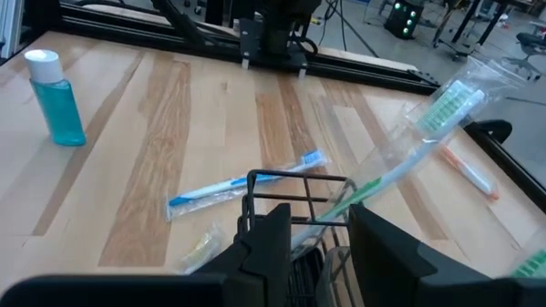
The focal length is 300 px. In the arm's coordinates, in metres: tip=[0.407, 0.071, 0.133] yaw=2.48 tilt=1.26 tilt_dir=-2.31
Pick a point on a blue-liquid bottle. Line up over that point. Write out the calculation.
Blue-liquid bottle: pixel (51, 86)
Spot straight below the gripper: below the image
Gap right in the image ≈ -0.210 m
Gap up in the image ≈ 0.169 m
Image right, in the arm's axes = (cos(yaw), sin(yaw)) = (cos(2.48), sin(2.48)) = (-0.789, 0.614)
Image up, in the arm's axes = (-sin(yaw), cos(yaw)) = (-0.614, -0.789)
Move = gap right · image right + gap up · image up = -0.210 · (-0.789, 0.614) + 0.169 · (-0.614, -0.789) = (0.062, -0.262) m
Target = tip + move = (0.407, 0.071) + (0.062, -0.262) = (0.469, -0.191) m
Length of the move = √(0.062² + (-0.262)²) = 0.269 m
Lined up to begin with (within 0.02 m)? 0.269 ≥ 0.02, so no
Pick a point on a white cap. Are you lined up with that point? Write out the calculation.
White cap: pixel (43, 63)
Spot straight below the gripper: below the image
Gap right in the image ≈ -0.211 m
Gap up in the image ≈ 0.169 m
Image right, in the arm's axes = (cos(yaw), sin(yaw)) = (cos(2.48), sin(2.48)) = (-0.789, 0.614)
Image up, in the arm's axes = (-sin(yaw), cos(yaw)) = (-0.614, -0.789)
Move = gap right · image right + gap up · image up = -0.211 · (-0.789, 0.614) + 0.169 · (-0.614, -0.789) = (0.063, -0.263) m
Target = tip + move = (0.407, 0.071) + (0.063, -0.263) = (0.470, -0.192) m
Length of the move = √(0.063² + (-0.263)²) = 0.270 m
Lined up (within 0.02 m)? 0.270 ≥ 0.02, so no
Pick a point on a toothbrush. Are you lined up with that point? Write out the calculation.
Toothbrush: pixel (313, 159)
Spot straight below the gripper: below the image
Gap right in the image ≈ 0.044 m
Gap up in the image ≈ 0.208 m
Image right, in the arm's axes = (cos(yaw), sin(yaw)) = (cos(2.48), sin(2.48)) = (-0.789, 0.614)
Image up, in the arm's axes = (-sin(yaw), cos(yaw)) = (-0.614, -0.789)
Move = gap right · image right + gap up · image up = 0.044 · (-0.789, 0.614) + 0.208 · (-0.614, -0.789) = (-0.162, -0.137) m
Target = tip + move = (0.407, 0.071) + (-0.162, -0.137) = (0.245, -0.066) m
Length of the move = √((-0.162)² + (-0.137)²) = 0.212 m
Lined up (within 0.02 m)? 0.212 ≥ 0.02, so no
